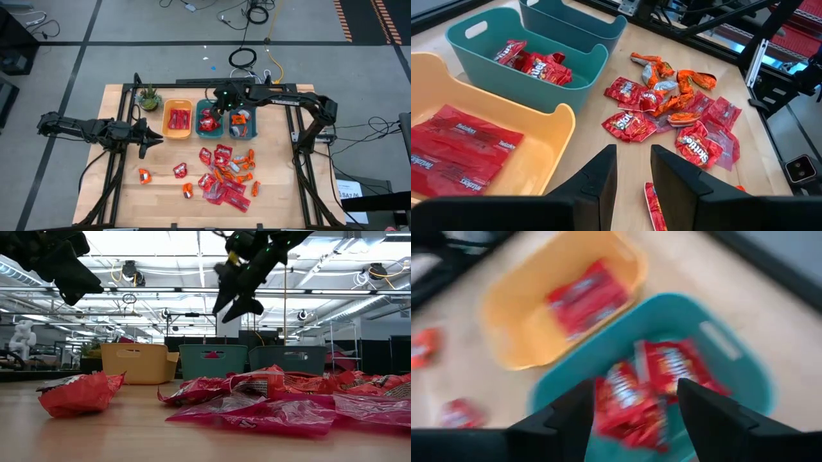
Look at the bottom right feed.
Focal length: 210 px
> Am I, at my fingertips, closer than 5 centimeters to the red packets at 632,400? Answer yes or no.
no
